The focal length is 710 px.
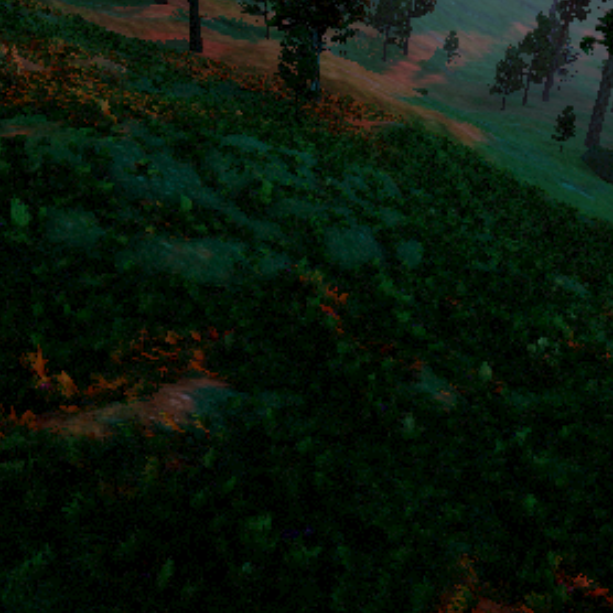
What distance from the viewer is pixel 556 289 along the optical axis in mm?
18600

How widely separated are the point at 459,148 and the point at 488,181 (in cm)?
307

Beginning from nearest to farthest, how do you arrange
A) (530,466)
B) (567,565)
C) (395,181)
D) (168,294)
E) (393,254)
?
(567,565), (530,466), (168,294), (393,254), (395,181)

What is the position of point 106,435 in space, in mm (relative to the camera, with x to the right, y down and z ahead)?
(-1492, 1021, 5768)

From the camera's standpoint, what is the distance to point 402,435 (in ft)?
23.5

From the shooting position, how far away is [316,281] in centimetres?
1161

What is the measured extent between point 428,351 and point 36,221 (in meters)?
5.54

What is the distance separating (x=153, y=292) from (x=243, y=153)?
7054 mm

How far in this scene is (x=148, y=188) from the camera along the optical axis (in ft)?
43.2

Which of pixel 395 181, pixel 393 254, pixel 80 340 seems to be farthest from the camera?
pixel 395 181

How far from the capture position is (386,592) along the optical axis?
4.78 m

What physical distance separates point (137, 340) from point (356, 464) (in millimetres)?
3433

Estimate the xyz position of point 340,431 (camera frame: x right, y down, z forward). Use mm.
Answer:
(383, 1283, 7168)

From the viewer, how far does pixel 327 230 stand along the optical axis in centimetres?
1548

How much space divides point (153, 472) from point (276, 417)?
2039 millimetres

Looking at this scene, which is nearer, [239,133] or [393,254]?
[393,254]

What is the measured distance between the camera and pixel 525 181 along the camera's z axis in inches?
1498

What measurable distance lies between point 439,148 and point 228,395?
28258 millimetres

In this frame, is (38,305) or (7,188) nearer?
(38,305)

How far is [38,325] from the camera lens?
8359mm

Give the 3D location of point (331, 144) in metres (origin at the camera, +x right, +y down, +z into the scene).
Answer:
(1.14, -5.93, 26.89)

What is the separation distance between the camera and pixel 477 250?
19.1m

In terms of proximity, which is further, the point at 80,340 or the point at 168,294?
the point at 168,294
